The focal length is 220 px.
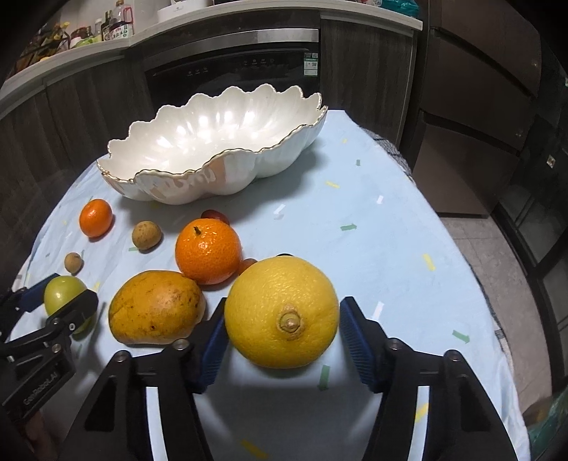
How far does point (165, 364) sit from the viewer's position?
0.060 metres

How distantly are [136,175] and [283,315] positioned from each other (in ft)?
0.466

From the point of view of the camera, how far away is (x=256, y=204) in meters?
0.199

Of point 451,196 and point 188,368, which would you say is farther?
point 451,196

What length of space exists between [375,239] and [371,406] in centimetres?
12.2

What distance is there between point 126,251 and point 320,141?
272mm

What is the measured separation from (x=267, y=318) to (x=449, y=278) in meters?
0.143

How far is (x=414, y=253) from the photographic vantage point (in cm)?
15.2

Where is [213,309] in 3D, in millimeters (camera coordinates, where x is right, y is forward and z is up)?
(-49, 134, -43)

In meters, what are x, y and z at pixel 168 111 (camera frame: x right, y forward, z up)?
(-0.199, 0.278, 0.223)

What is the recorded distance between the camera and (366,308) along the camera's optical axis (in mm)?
128

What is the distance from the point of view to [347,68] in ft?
1.702

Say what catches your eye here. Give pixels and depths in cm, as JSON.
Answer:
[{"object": "yellow lemon", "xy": [282, 311], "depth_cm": 7.5}, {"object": "mango", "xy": [155, 306], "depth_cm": 10.0}, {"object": "white scalloped bowl", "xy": [284, 160], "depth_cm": 17.7}]

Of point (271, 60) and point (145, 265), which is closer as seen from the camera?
point (145, 265)

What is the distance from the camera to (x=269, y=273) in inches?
3.44

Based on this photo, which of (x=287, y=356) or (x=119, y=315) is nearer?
(x=287, y=356)

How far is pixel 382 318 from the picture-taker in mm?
123

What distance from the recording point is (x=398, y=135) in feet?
2.296
